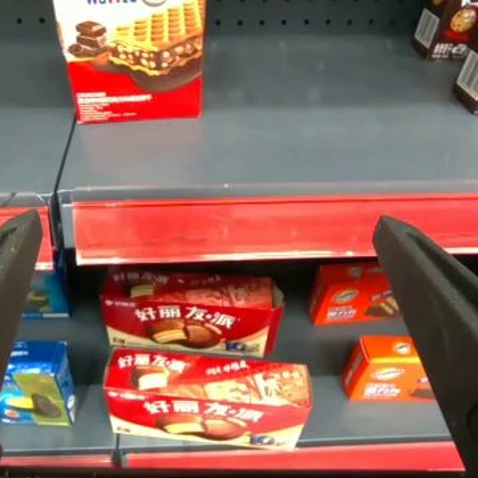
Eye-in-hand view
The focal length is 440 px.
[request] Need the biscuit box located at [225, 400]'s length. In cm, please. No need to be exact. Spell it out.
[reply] Twenty-two centimetres.
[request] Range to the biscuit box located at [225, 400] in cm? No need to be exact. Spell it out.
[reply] Forty-six centimetres.
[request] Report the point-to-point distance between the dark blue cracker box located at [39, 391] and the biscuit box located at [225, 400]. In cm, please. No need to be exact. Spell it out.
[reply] Twenty-one centimetres.
